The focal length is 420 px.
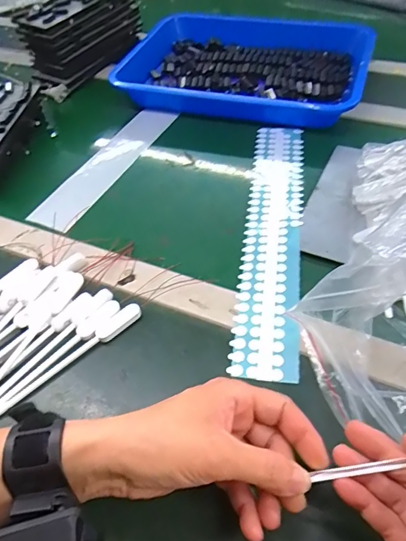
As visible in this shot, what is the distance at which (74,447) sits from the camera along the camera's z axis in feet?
0.81

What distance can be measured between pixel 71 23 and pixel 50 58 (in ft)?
0.20

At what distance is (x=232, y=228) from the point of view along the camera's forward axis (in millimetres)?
471

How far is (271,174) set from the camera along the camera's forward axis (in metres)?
0.53

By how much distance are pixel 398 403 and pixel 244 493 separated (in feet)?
0.45

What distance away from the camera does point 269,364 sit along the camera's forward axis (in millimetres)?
359

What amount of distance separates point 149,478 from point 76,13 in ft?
2.27

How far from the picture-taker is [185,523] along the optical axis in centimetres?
28.7

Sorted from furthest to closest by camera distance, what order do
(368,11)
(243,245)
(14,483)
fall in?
(368,11) → (243,245) → (14,483)

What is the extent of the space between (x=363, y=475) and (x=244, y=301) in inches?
7.31

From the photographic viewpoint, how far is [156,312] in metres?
0.40

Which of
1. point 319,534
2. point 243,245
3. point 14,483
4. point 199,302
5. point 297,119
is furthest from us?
point 297,119

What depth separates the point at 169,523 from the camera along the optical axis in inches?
11.33

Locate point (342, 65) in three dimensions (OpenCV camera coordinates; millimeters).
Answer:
(220, -324, 667)

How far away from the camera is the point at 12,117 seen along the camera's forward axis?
56.0 centimetres

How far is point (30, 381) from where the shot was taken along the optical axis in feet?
1.18

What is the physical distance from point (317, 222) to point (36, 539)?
37.4 centimetres

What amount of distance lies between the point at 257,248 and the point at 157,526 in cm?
26.9

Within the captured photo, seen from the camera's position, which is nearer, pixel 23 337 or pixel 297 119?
pixel 23 337

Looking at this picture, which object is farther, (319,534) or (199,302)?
(199,302)

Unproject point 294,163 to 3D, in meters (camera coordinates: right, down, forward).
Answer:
(0.118, -0.138, 0.544)

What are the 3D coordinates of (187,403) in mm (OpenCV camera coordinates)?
(-10, 83, 264)

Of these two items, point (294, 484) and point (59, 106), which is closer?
point (294, 484)
